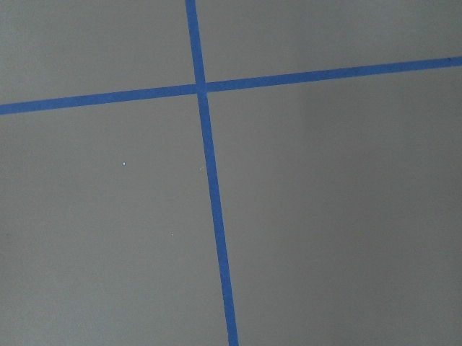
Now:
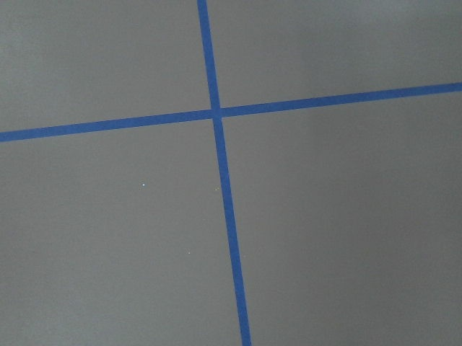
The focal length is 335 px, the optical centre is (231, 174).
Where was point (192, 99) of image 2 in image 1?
[175, 72]
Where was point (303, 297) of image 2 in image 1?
[291, 280]
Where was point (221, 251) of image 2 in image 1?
[206, 233]
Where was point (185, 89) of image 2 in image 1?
[168, 62]
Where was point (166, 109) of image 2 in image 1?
[147, 84]
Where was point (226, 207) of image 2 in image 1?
[211, 188]
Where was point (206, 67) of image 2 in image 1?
[189, 38]
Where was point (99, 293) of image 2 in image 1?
[79, 276]
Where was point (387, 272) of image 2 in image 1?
[378, 254]
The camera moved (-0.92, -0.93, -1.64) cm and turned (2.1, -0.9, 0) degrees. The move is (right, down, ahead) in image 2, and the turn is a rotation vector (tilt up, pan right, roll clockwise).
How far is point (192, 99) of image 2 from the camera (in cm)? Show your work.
Match in image 1: (175, 72)
Lens distortion: small
Without the rotation = (175, 72) rotated by (-2.1, 0.9, 0) degrees = (181, 86)
Disparity in y = 86 - 99 = -13 px
Pixels from centre = 86 - 174 = -88 px
Depth = (focal length · move down - pixels from centre · move ahead) / disparity = (335 · (-0.93) - (-88) · (-1.64)) / (-13) = (-311.55 - 144.32) / (-13) = -455.87 / (-13) = 35.1 cm
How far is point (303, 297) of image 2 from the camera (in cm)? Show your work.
Match in image 1: (291, 280)
Lens distortion: small
Without the rotation = (291, 280) rotated by (-2.1, 0.9, 0) degrees = (297, 294)
Disparity in x = 297 - 303 = -6 px, too small to triangulate
Depth by eye ≈ 36.2 cm
